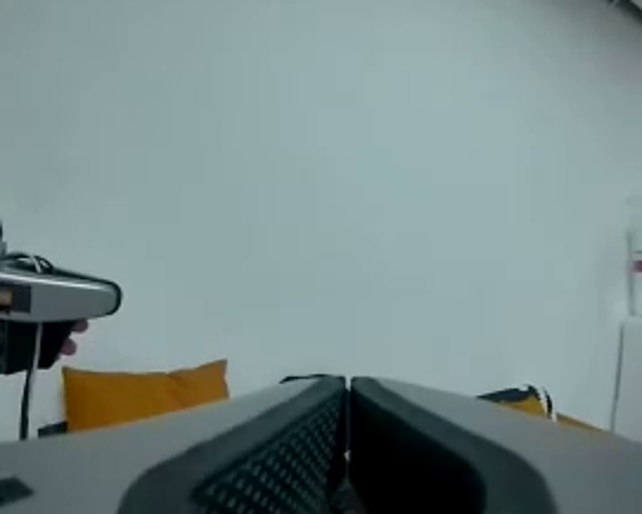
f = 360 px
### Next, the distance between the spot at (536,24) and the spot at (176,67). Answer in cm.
148.9 centimeters.

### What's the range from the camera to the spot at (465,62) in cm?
110.4 centimeters.

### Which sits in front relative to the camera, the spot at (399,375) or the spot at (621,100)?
The spot at (399,375).

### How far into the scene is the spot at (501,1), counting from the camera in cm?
114.9 centimeters.

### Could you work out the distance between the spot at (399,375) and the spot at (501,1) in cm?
151.6 centimeters.

